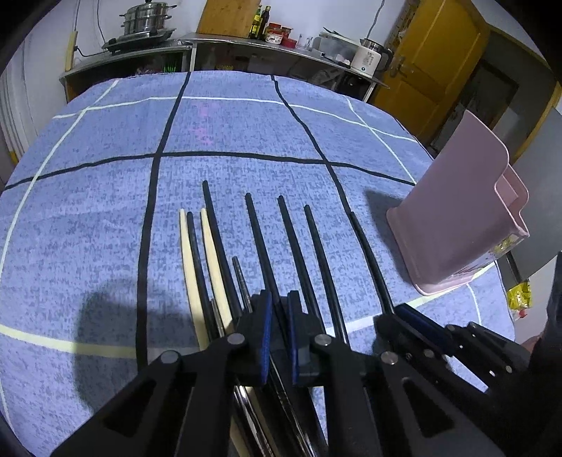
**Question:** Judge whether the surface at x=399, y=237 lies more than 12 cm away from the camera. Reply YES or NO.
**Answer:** YES.

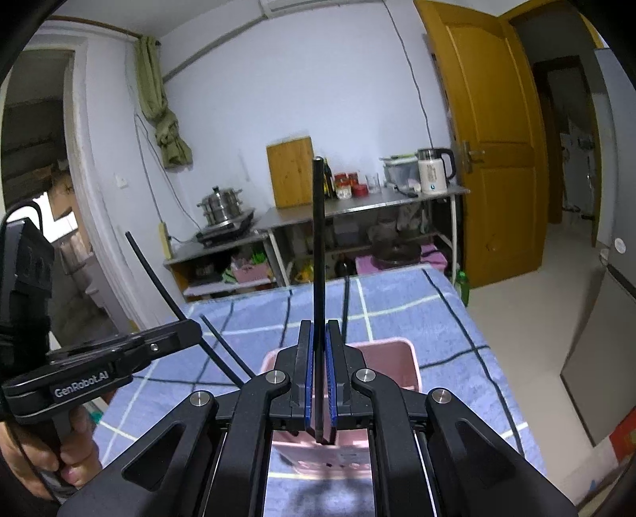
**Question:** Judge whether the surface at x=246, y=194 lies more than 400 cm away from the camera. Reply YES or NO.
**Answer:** NO.

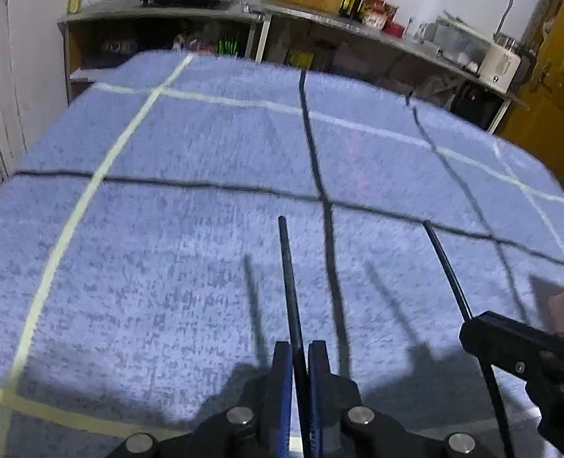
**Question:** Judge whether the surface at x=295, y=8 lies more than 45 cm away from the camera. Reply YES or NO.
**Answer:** YES.

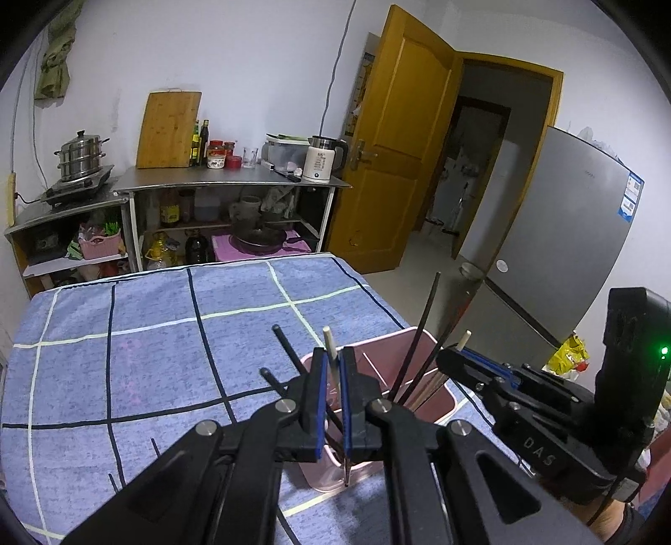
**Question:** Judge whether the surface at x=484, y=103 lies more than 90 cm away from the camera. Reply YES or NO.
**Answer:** YES.

